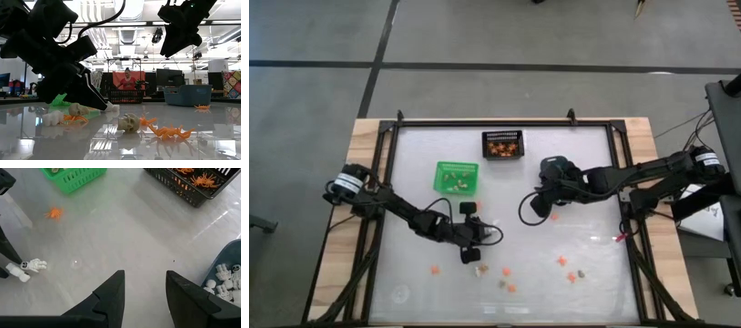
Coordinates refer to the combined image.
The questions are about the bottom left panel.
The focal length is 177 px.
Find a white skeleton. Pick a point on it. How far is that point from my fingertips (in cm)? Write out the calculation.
Where the fingertips would meet: at (149, 281), depth ≈ 10.9 cm
White skeleton: at (26, 267), depth ≈ 25.6 cm
Ahead = object depth − fingertip depth = 25.6 − 10.9 = 14.7 cm
Right of the fingertips ≈ -16.6 cm
Down from the fingertips ≈ 0.5 cm
Total distance = √(ahead² + right² + down²) = √(14.7² + (-16.6)² + 0.5²) = 22.2 cm
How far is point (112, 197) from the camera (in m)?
0.31
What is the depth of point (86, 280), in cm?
25.9
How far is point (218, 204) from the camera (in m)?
0.30
